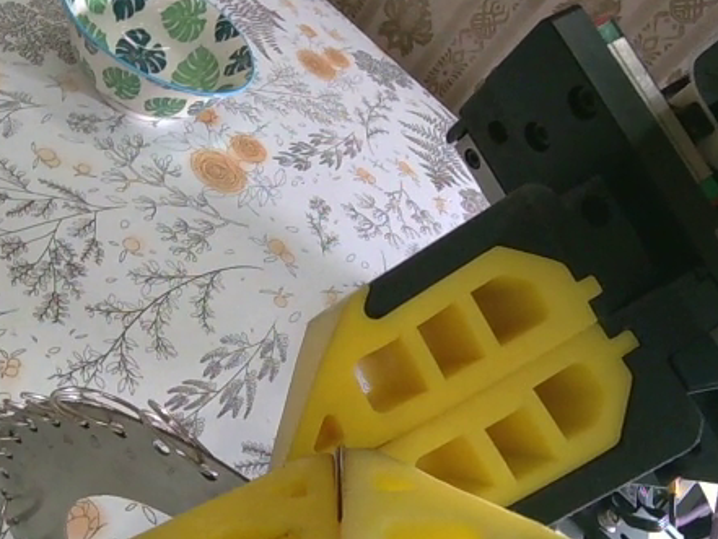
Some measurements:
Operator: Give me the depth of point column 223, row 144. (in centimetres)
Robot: The depth is 42.9 centimetres.
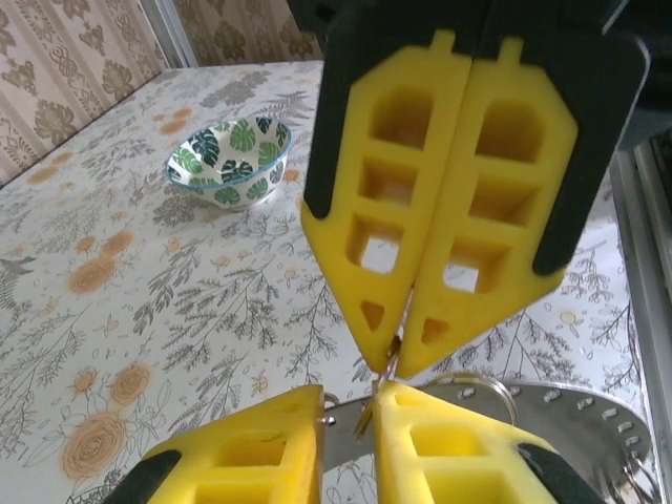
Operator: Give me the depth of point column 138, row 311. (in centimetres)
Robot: The depth is 33.3 centimetres.
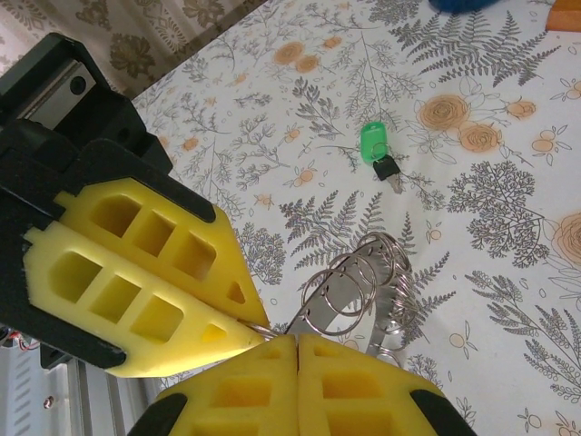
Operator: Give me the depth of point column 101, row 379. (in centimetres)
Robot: The depth is 30.3 centimetres.
